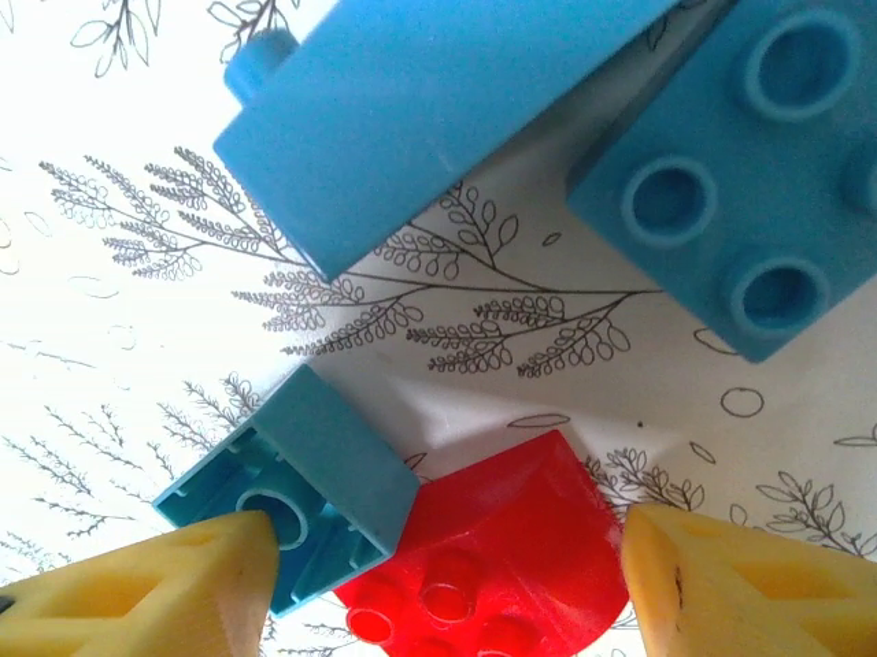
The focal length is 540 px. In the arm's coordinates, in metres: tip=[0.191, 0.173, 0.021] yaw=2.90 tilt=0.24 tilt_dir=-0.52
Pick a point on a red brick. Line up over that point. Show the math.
Red brick: pixel (480, 568)
Where the gripper would land: (449, 531)
Gap right in the picture: about 0.006 m
Gap up in the picture: about -0.004 m
Picture right, in the arm's axes = (cos(yaw), sin(yaw)) = (cos(2.90), sin(2.90)) = (-0.971, 0.239)
Picture up, in the arm's axes = (-sin(yaw), cos(yaw)) = (-0.239, -0.971)
Move = gap right * picture right + gap up * picture up = 0.006 * (-0.971, 0.239) + (-0.004) * (-0.239, -0.971) = (-0.005, 0.005) m
Target = tip + move = (0.191, 0.173) + (-0.005, 0.005) = (0.186, 0.178) m
Distance to move = sqrt((-0.005)^2 + 0.005^2) = 0.007 m
Lined up already (within 0.02 m)? 0.007 < 0.02, so yes
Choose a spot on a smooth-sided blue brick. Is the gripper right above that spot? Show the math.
Smooth-sided blue brick: pixel (411, 110)
Where the gripper would land: (449, 531)
Gap right in the picture: about 0.002 m
Gap up in the picture: about 0.068 m
Picture right, in the arm's axes = (cos(yaw), sin(yaw)) = (cos(2.90), sin(2.90)) = (-0.971, 0.239)
Picture up, in the arm's axes = (-sin(yaw), cos(yaw)) = (-0.239, -0.971)
Move = gap right * picture right + gap up * picture up = 0.002 * (-0.971, 0.239) + 0.068 * (-0.239, -0.971) = (-0.018, -0.066) m
Target = tip + move = (0.191, 0.173) + (-0.018, -0.066) = (0.173, 0.107) m
Distance to move = sqrt((-0.018)^2 + (-0.066)^2) = 0.068 m
Lined up (within 0.02 m)? 0.068 >= 0.02, so no
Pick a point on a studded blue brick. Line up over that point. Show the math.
Studded blue brick: pixel (747, 192)
Where the gripper would land: (449, 531)
Gap right in the picture: about 0.035 m
Gap up in the picture: about 0.060 m
Picture right, in the arm's axes = (cos(yaw), sin(yaw)) = (cos(2.90), sin(2.90)) = (-0.971, 0.239)
Picture up, in the arm's axes = (-sin(yaw), cos(yaw)) = (-0.239, -0.971)
Move = gap right * picture right + gap up * picture up = 0.035 * (-0.971, 0.239) + 0.060 * (-0.239, -0.971) = (-0.048, -0.050) m
Target = tip + move = (0.191, 0.173) + (-0.048, -0.050) = (0.143, 0.123) m
Distance to move = sqrt((-0.048)^2 + (-0.050)^2) = 0.069 m
Lined up already (within 0.02 m)? 0.069 >= 0.02, so no
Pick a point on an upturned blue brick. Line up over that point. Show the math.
Upturned blue brick: pixel (295, 486)
Where the gripper would land: (449, 531)
Gap right in the picture: about -0.025 m
Gap up in the picture: about 0.010 m
Picture right, in the arm's axes = (cos(yaw), sin(yaw)) = (cos(2.90), sin(2.90)) = (-0.971, 0.239)
Picture up, in the arm's axes = (-sin(yaw), cos(yaw)) = (-0.239, -0.971)
Move = gap right * picture right + gap up * picture up = -0.025 * (-0.971, 0.239) + 0.010 * (-0.239, -0.971) = (0.022, -0.016) m
Target = tip + move = (0.191, 0.173) + (0.022, -0.016) = (0.213, 0.157) m
Distance to move = sqrt(0.022^2 + (-0.016)^2) = 0.027 m
Lined up already (within 0.02 m)? 0.027 >= 0.02, so no
